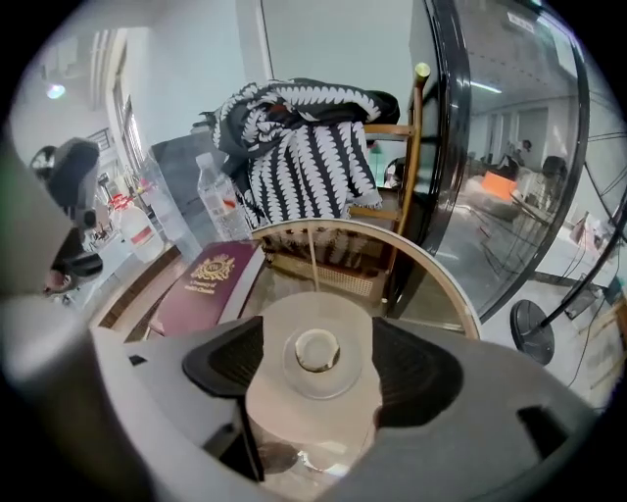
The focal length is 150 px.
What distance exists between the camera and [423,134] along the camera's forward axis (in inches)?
10.08

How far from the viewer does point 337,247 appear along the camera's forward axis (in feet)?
1.710

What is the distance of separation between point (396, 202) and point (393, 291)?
33.6 centimetres

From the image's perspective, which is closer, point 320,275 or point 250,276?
point 250,276

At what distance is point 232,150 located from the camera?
0.388m

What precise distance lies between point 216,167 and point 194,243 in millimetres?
475

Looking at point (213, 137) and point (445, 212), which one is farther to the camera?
point (213, 137)

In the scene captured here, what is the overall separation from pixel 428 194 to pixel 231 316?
46.2 cm

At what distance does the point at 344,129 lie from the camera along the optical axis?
0.304 m

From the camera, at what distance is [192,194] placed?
1.561 feet

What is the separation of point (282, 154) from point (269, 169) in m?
0.059

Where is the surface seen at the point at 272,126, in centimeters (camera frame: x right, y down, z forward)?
(-12.3, -35.6, 35.7)

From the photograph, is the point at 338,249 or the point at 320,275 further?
the point at 320,275

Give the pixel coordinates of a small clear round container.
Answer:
(316, 352)

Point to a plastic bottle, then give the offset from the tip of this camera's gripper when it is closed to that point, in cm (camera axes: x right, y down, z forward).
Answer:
[217,201], offset (-18.5, -14.6, 15.2)

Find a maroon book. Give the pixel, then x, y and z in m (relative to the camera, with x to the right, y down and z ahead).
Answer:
(206, 285), at (-0.185, 0.064, 0.216)

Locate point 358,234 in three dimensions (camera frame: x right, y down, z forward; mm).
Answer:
(137, -42, 456)

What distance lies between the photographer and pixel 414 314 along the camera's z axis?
0.470 m

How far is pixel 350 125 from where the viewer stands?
0.298 metres

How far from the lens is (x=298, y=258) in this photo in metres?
0.689
